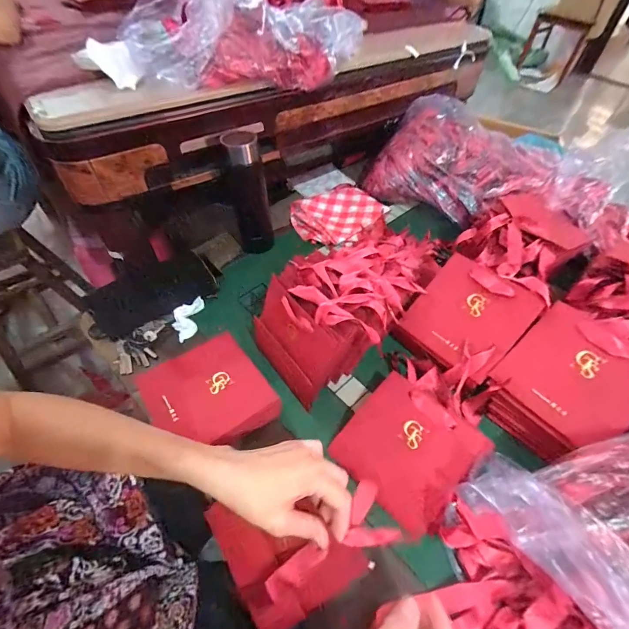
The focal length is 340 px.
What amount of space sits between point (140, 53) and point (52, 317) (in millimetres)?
966

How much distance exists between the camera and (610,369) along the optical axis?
403 mm

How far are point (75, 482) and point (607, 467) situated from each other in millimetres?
600

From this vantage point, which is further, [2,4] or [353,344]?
[2,4]

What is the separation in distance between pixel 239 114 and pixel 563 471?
64.7 centimetres

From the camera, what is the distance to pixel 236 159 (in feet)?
1.68

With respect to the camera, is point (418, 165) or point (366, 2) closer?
point (418, 165)

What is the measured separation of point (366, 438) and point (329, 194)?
0.51 meters

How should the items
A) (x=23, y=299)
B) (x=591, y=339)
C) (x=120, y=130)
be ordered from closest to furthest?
(x=591, y=339)
(x=120, y=130)
(x=23, y=299)

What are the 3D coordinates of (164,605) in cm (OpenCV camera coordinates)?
(-17.9, 34.7, 41.9)

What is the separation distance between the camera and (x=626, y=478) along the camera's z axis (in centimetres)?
31.8

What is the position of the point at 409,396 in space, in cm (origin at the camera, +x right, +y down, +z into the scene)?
(12.6, 10.7, 45.1)

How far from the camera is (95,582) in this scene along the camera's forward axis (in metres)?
0.39

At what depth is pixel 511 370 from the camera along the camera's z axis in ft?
1.45

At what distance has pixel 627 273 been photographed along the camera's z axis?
1.592 ft

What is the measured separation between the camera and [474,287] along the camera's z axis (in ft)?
1.59

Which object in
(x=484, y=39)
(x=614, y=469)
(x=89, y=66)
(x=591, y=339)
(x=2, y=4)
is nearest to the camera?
(x=614, y=469)

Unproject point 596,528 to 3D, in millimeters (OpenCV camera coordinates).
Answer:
(244, 185, 295)

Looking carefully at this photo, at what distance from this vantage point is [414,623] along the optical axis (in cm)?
27.1

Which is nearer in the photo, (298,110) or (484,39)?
(298,110)

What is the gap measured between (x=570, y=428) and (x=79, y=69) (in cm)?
85.6

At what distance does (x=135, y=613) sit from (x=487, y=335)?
529 mm

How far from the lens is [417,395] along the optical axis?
0.45 m
